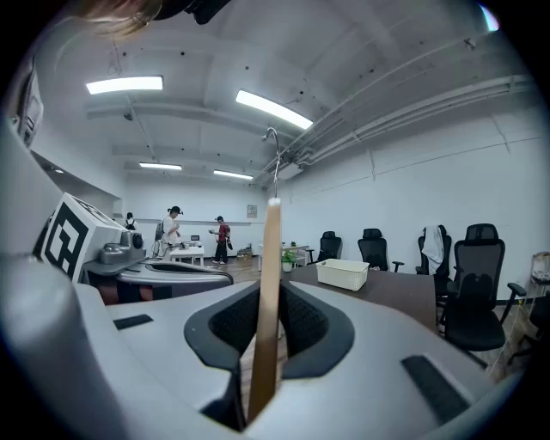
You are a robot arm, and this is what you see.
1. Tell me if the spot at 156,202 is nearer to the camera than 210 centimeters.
No
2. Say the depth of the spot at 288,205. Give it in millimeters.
4447 millimeters
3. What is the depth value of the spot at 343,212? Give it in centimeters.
266.8 centimeters
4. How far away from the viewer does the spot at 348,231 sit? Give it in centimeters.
253.4 centimeters
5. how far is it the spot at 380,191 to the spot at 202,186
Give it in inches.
211.1 inches
